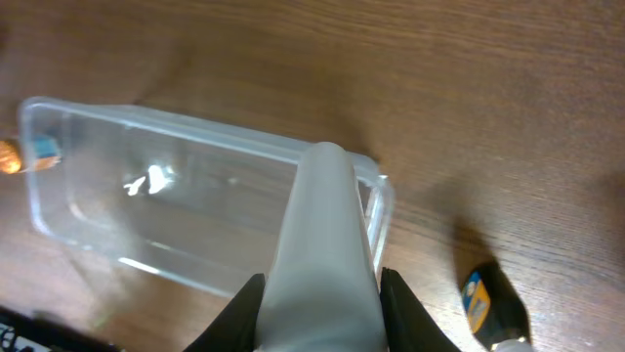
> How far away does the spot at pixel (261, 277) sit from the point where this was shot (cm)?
8.9 centimetres
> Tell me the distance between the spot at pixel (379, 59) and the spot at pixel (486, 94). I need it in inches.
3.8 inches
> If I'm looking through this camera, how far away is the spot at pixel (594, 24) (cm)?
24.0 centimetres
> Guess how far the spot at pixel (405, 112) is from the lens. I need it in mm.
289 millimetres
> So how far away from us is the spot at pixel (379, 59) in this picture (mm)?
283 millimetres
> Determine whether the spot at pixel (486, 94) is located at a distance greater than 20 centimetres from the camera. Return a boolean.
True
